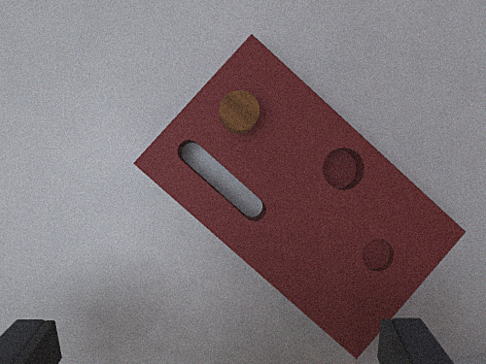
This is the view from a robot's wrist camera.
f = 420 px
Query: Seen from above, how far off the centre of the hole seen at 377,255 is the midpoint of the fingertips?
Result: 0.053 m
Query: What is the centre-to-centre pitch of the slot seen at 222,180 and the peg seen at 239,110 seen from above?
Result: 0.021 m
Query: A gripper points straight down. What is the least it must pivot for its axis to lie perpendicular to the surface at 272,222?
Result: 0°
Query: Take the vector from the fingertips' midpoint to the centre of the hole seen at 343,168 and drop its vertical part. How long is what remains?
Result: 0.057 m
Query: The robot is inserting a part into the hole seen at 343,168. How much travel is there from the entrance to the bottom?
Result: 0.009 m
